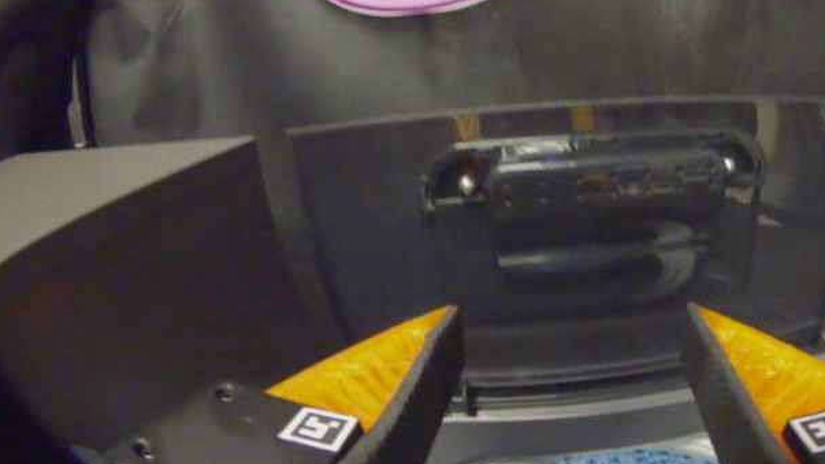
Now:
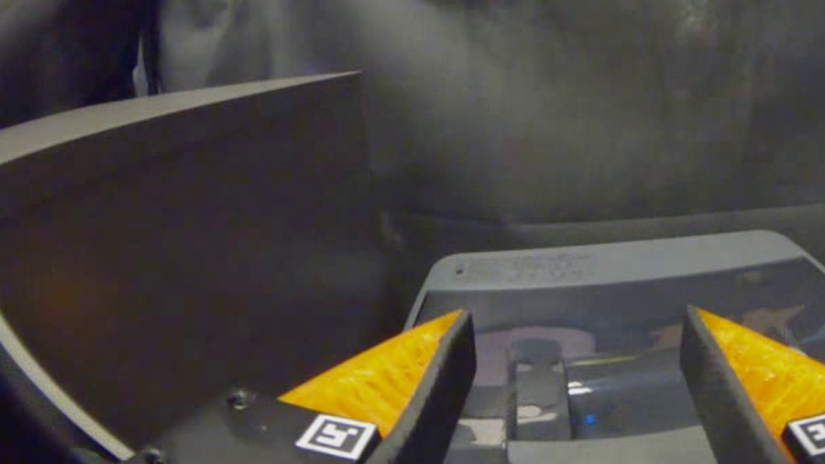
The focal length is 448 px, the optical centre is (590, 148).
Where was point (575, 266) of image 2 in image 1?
hidden
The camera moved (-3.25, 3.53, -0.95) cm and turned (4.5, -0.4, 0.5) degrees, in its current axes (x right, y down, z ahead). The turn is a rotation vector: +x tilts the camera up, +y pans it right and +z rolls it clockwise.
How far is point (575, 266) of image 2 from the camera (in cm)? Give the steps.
In image 1: hidden, so can't triangulate
Depth by eye ~ 39.6 cm
